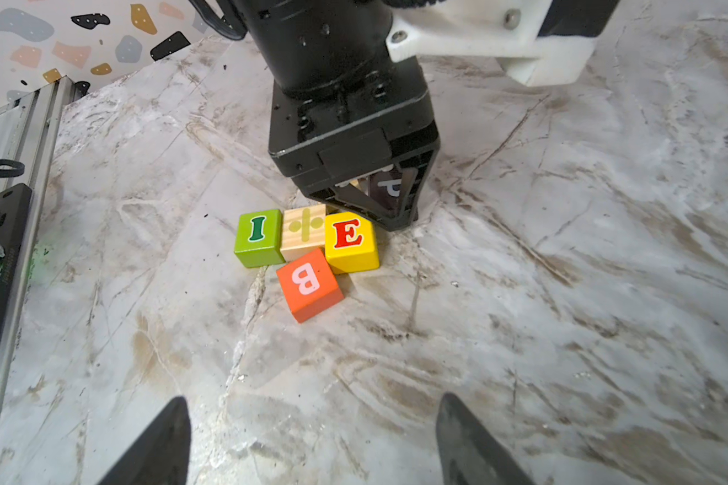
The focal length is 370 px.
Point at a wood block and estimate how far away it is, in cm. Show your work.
Location: (352, 254)
Endpoints: (325, 245), (375, 238)
Size in pixels = √((375 - 325)² + (245 - 238)²) = 50 px
Physical size ≈ 2.9 cm
Depth = focal length · physical size / size in pixels = 370 · 2.9 / 50 = 21.5 cm
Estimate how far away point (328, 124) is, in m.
0.143
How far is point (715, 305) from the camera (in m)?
0.165
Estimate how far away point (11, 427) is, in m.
0.224
